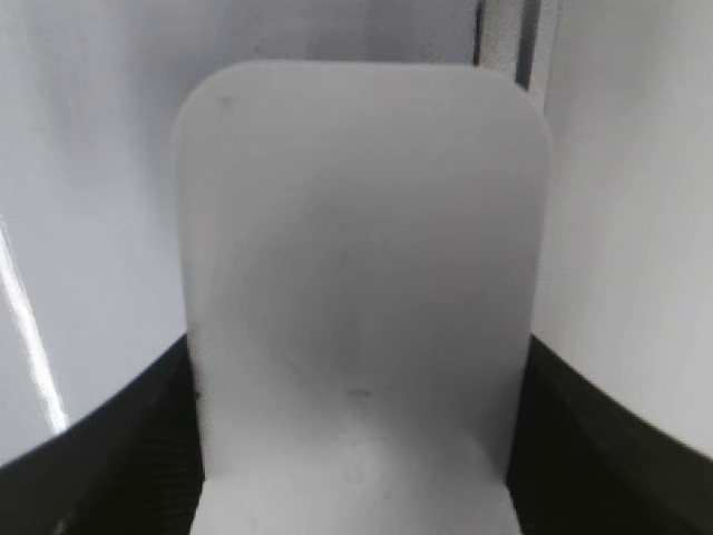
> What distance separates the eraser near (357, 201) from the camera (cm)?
9.0
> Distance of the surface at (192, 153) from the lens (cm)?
8.8
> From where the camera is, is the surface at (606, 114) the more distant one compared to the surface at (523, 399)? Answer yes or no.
yes
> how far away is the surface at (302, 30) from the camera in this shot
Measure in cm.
12.8
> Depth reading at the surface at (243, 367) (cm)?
9.9
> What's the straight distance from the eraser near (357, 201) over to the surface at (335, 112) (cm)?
1.5
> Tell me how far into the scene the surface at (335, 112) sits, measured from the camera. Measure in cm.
8.6
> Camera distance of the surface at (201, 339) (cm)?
9.8
